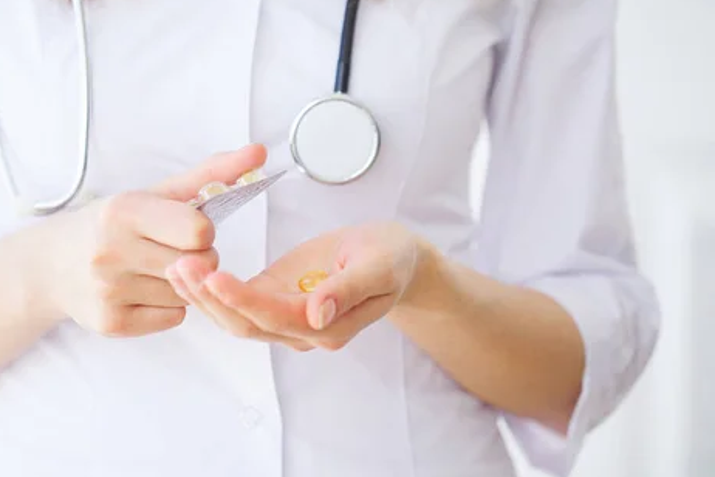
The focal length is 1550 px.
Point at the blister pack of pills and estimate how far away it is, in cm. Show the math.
Pixel: (232, 194)
Opposite edges: (197, 208), (285, 172)
Size in pixels = √((285 - 197)² + (208 - 172)²) = 95 px
Real size ≈ 4.4 cm
Distance from the camera = focal length · real size / size in pixels = 1550 · 4.4 / 95 = 71.8 cm
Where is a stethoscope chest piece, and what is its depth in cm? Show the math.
Pixel: (335, 140)
Opposite edges: (293, 157), (375, 123)
Size in pixels = √((375 - 293)² + (157 - 123)²) = 89 px
Real size ≈ 4.8 cm
Distance from the camera = focal length · real size / size in pixels = 1550 · 4.8 / 89 = 83.6 cm
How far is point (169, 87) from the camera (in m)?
0.844
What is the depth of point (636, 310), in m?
0.920
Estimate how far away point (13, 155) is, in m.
0.853
